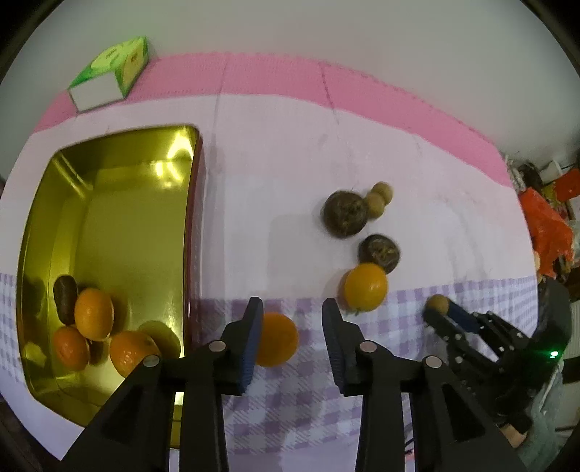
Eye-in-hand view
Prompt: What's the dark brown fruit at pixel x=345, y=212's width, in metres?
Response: around 0.041 meters

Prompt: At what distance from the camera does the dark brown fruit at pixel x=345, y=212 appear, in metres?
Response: around 0.185 meters

